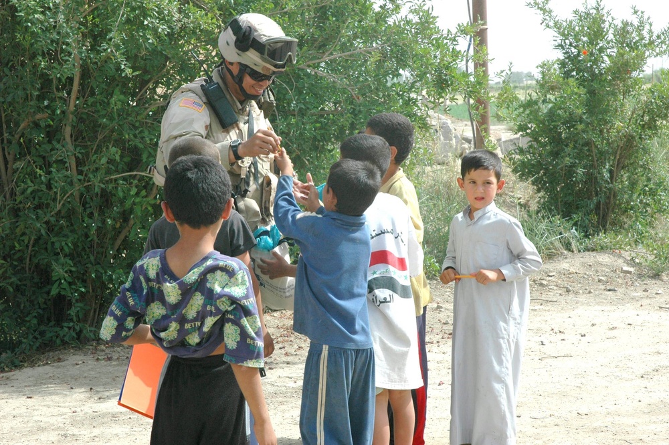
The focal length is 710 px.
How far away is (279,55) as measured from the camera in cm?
338

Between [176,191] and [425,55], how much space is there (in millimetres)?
3595

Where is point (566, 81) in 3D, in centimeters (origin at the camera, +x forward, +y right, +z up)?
(891, 289, 176)

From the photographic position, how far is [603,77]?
8.92 metres

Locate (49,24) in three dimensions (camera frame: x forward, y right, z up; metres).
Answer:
(4.76, -1.90, 1.32)

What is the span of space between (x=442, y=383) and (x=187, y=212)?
3238 mm

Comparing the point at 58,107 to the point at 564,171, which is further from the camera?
the point at 564,171

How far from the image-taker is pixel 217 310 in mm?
2223

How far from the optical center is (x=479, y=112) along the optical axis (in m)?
5.68

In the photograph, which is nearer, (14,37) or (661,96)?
(14,37)

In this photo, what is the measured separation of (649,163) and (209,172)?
8.36 m

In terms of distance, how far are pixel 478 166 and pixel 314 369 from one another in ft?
4.60

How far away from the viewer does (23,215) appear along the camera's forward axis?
521cm

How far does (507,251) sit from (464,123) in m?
14.1

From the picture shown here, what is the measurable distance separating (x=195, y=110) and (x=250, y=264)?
2.58 feet

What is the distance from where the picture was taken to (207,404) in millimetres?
2385

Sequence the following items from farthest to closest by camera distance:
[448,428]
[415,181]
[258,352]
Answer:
[415,181]
[448,428]
[258,352]

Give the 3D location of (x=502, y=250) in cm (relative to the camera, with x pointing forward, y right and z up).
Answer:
(362, 85, -14)

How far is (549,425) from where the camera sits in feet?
13.8

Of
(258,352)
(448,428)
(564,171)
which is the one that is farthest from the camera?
(564,171)

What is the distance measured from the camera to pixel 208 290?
7.32 feet

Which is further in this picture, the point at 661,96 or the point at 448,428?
the point at 661,96

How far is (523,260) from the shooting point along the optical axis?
3.54 m
